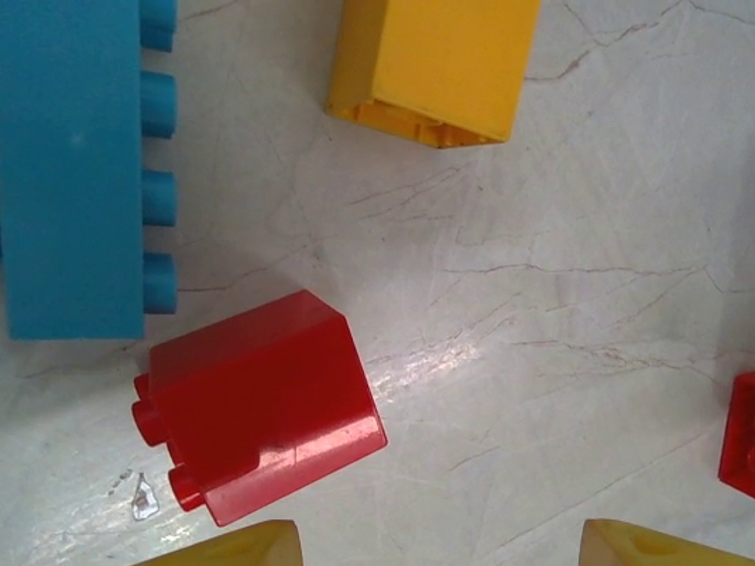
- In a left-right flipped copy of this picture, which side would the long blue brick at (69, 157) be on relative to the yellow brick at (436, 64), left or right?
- Right
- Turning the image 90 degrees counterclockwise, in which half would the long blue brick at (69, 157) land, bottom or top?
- Bottom
